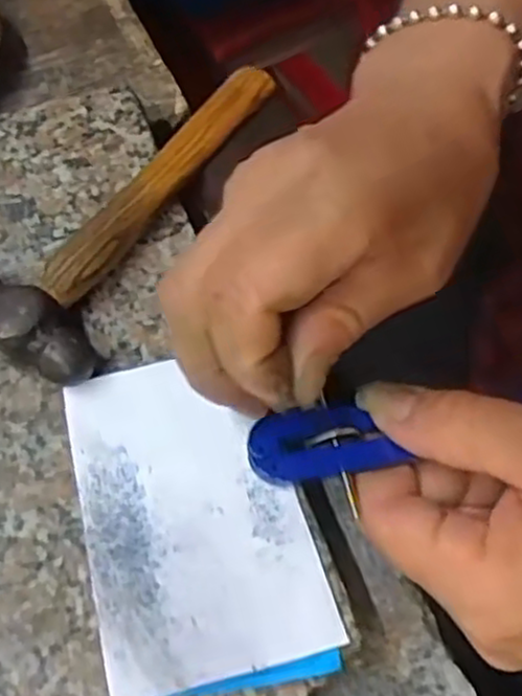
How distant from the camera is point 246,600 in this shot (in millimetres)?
221

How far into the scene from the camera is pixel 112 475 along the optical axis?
0.24 m

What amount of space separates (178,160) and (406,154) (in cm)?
10.4

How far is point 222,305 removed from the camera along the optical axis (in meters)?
0.19

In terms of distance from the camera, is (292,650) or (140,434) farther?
(140,434)

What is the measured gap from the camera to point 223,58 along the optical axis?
2.169 ft

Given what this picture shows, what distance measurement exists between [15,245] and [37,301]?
1.73 inches

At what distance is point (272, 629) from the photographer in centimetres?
21.9

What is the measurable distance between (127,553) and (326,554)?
0.06 meters

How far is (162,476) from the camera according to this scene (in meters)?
0.24

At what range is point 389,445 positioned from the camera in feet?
0.80

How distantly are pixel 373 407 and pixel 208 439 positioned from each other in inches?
2.06

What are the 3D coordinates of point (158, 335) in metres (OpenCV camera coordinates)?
(-0.036, -0.005, 0.260)

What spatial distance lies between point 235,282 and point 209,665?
0.10 metres

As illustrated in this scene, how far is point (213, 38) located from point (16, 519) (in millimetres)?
503

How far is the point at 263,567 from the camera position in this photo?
22.7 cm

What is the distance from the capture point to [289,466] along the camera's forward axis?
0.24 metres

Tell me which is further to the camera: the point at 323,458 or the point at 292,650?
the point at 323,458

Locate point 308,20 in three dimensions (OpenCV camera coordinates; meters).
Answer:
(0.041, -0.294, 0.665)

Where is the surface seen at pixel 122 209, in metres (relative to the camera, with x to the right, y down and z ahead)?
(-0.049, -0.049, 0.264)
